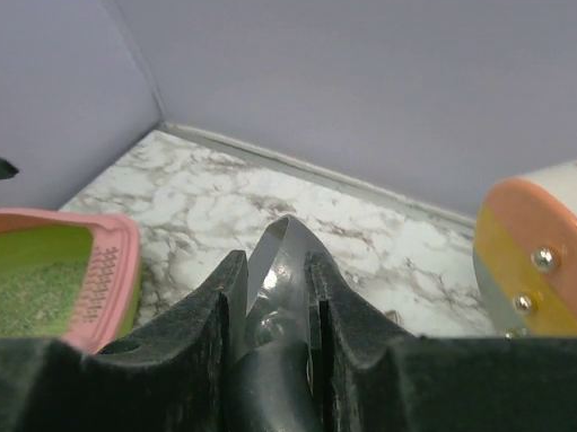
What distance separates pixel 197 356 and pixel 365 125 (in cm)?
65.4

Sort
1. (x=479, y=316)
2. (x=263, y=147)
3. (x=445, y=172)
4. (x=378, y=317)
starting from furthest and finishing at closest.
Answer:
(x=263, y=147), (x=445, y=172), (x=479, y=316), (x=378, y=317)

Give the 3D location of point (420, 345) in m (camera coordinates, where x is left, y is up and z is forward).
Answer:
(-0.011, -0.010, 0.036)

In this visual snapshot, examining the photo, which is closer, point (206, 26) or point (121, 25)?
point (206, 26)

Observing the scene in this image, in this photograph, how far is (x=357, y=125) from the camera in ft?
2.297

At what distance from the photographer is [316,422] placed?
10.4 cm

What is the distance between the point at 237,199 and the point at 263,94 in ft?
0.630

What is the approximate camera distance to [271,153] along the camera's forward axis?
34.42 inches

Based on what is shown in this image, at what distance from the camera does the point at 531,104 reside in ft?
1.671

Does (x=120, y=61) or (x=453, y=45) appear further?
(x=120, y=61)

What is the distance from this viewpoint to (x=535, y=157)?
21.88 inches

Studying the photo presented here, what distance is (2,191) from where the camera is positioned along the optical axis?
81.2 centimetres

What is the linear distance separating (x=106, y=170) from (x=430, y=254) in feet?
2.201

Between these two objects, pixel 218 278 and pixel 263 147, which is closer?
pixel 218 278

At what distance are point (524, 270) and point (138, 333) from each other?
1.432 ft

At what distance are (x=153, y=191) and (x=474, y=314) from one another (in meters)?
0.606

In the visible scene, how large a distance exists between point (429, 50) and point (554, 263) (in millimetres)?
300

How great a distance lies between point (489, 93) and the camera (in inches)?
20.92

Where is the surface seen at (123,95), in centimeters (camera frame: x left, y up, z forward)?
(35.1, 25.7, 94.3)

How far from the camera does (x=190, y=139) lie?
0.963 metres

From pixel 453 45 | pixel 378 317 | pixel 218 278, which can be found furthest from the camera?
pixel 453 45

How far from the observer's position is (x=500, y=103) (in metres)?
0.531

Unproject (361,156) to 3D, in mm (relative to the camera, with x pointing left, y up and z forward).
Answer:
(-124, 101, 745)
